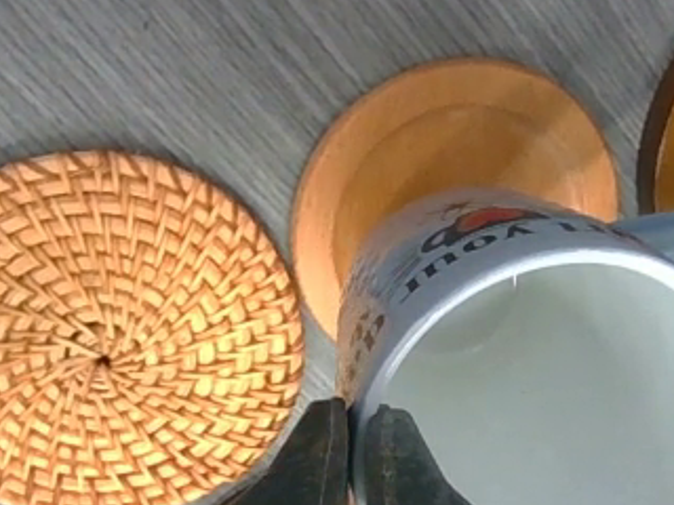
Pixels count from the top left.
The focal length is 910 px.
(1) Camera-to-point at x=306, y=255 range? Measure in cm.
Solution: Depth: 23.8 centimetres.
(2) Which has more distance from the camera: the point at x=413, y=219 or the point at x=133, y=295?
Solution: It's the point at x=133, y=295.
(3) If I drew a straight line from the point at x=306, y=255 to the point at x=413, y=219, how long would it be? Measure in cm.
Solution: It's about 6.9 centimetres.
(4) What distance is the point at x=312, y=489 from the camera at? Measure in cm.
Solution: The point at x=312, y=489 sits about 10.4 centimetres away.
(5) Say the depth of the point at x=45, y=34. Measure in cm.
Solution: About 21.4 centimetres from the camera.
